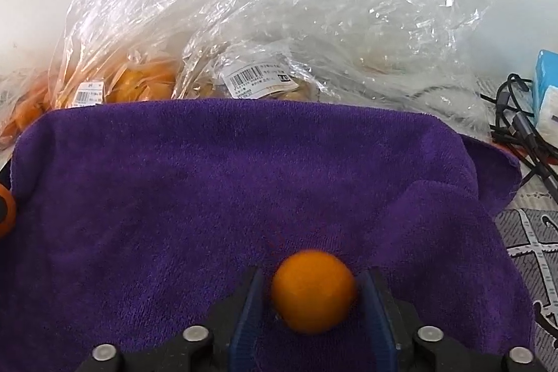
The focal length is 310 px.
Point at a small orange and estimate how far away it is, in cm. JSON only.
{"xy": [313, 288], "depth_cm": 11.0}
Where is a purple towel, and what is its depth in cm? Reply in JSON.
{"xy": [148, 206], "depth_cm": 17.1}
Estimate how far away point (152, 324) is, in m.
0.123
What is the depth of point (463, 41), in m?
0.228
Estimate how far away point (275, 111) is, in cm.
18.4
